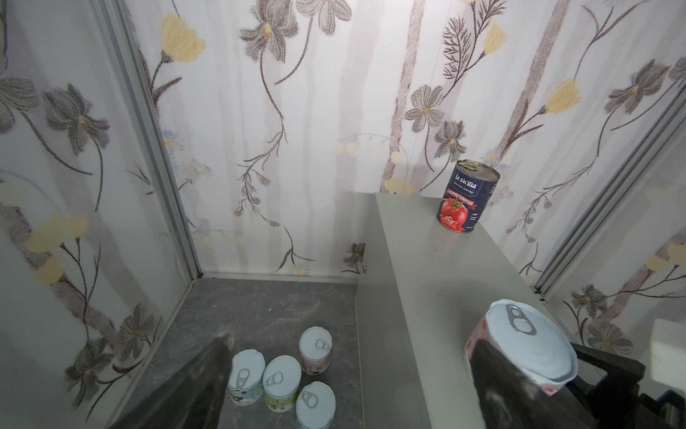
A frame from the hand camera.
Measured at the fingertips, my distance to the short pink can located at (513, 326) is 21.2 cm.
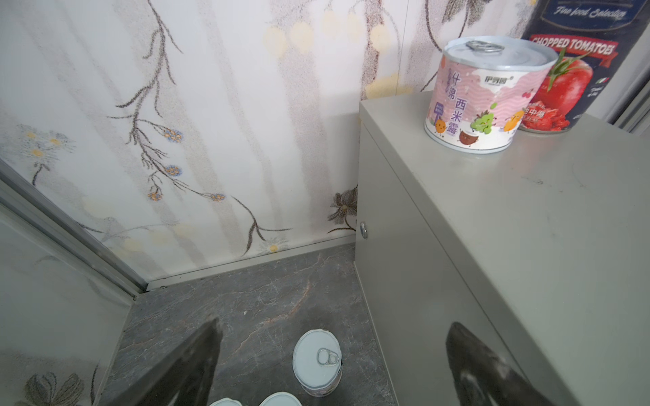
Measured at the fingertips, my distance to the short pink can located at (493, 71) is 17.8 cm.
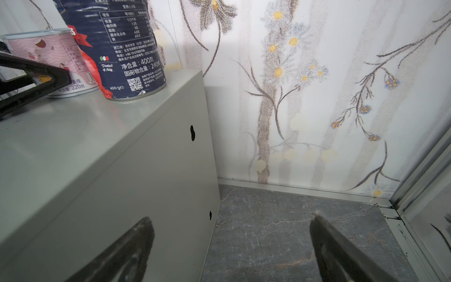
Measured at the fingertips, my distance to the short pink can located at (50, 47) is 23.2 cm.
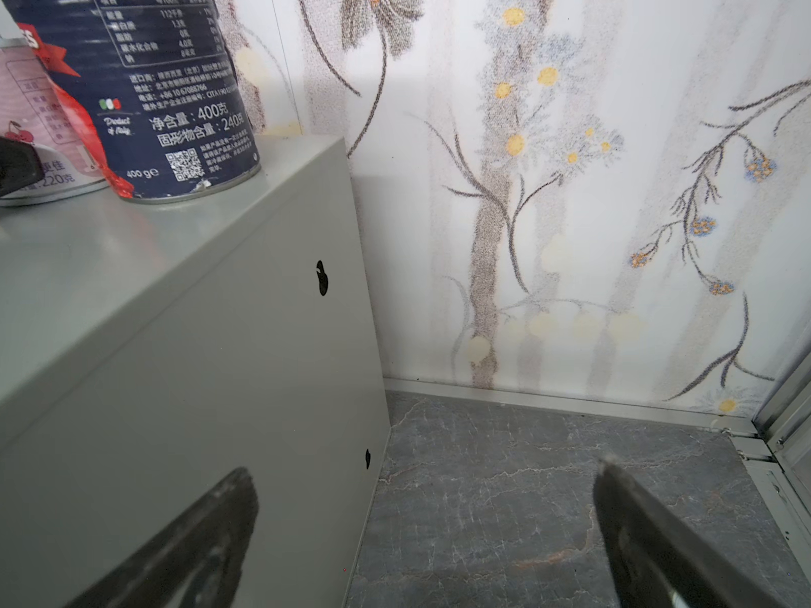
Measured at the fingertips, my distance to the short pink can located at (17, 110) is 23.3 cm.
